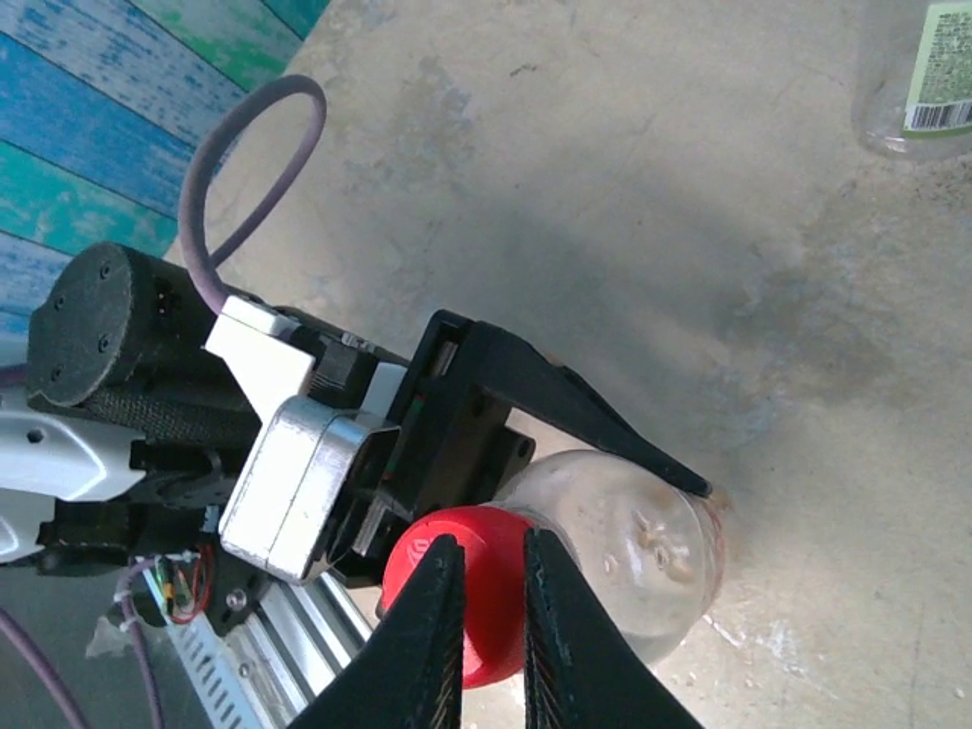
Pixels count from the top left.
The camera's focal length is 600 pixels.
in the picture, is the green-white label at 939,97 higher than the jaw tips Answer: Yes.
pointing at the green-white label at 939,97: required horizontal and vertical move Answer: 0.188 m right and 0.056 m up.
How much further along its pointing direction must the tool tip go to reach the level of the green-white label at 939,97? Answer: 0.207 m along the approach axis.
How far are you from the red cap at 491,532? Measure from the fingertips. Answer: About 0.011 m.
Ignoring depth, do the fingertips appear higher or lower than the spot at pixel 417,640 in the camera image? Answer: The fingertips are higher in the camera image.
